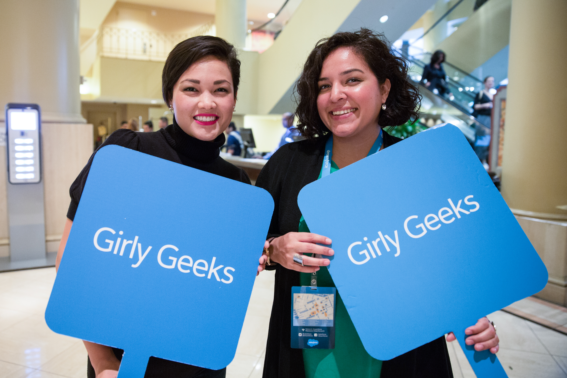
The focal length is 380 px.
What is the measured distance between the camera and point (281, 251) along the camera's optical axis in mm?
1078

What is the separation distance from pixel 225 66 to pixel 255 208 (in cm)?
49

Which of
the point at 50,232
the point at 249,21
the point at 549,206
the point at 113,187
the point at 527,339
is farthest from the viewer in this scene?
the point at 249,21

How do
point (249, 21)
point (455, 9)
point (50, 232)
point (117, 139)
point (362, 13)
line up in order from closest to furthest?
point (117, 139) → point (50, 232) → point (362, 13) → point (455, 9) → point (249, 21)

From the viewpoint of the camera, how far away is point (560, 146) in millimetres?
3389

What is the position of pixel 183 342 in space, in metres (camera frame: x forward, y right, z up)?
(0.88, -0.23, -0.35)

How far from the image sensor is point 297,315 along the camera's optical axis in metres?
1.12

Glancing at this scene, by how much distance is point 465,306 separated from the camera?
0.93 metres

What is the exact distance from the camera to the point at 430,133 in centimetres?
98

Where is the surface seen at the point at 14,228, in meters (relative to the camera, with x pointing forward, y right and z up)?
(4.13, -2.91, -0.43)

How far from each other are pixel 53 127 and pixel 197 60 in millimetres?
3939

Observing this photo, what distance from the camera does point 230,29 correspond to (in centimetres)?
1022

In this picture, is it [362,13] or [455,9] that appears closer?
[362,13]

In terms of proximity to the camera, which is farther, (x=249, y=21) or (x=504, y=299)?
(x=249, y=21)

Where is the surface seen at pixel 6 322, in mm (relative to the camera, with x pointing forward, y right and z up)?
(2873, -2082, -1003)

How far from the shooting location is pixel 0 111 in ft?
13.4

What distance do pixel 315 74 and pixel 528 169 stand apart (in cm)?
317

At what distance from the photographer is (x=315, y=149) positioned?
1322 millimetres

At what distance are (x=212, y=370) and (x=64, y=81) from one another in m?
4.37

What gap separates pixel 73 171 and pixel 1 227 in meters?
0.93

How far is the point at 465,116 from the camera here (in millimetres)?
7441

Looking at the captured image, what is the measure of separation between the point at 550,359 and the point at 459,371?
68 centimetres
